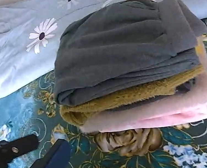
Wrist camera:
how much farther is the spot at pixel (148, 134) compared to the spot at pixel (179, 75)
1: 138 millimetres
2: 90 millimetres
1
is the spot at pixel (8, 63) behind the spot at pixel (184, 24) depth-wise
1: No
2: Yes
2
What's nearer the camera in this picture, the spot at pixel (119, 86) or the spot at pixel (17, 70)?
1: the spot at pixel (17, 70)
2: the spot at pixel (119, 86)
2
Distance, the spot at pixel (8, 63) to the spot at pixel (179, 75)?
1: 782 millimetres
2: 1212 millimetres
1
